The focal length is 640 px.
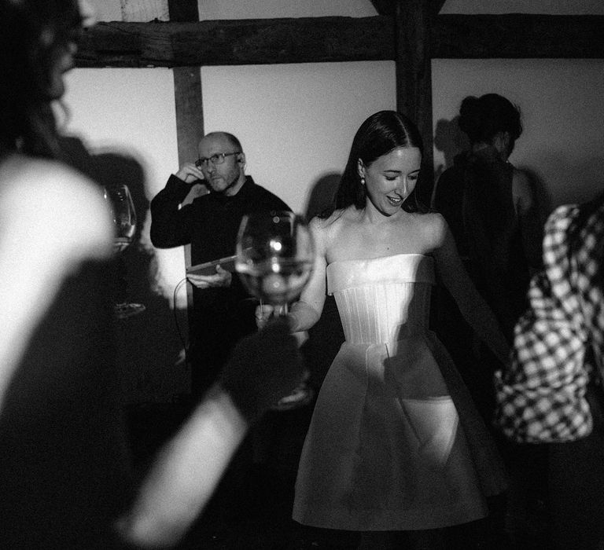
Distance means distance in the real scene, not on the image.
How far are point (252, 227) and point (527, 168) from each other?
4141mm

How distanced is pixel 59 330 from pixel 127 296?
397 centimetres

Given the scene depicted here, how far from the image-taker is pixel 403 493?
6.47ft

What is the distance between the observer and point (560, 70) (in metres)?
4.80

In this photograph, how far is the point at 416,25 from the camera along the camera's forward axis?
14.1 ft

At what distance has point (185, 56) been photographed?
4.27 m

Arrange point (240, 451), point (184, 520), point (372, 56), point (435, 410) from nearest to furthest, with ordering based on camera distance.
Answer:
point (184, 520) < point (435, 410) < point (240, 451) < point (372, 56)

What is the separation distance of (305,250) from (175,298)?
3.53 m

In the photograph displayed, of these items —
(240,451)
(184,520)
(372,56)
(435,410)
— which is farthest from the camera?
(372,56)

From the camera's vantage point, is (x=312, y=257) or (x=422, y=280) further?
(x=422, y=280)

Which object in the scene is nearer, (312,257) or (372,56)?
(312,257)

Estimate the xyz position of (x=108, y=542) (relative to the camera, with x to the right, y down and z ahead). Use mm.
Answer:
(-194, 268, 645)

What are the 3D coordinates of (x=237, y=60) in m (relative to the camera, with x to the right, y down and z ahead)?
(-0.43, -1.44, 4.32)

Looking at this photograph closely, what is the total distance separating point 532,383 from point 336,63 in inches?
151

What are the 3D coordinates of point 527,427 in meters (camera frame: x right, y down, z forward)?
(0.38, 0.26, 1.09)

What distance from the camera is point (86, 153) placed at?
173 inches

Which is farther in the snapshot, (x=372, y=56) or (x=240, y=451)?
(x=372, y=56)

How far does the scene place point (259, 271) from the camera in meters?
1.10

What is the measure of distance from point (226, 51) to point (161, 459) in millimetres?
3994

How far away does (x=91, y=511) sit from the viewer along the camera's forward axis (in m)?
0.65

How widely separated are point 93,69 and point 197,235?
4.84 ft

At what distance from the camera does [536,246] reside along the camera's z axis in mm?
3285

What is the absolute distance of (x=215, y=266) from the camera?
11.2 ft
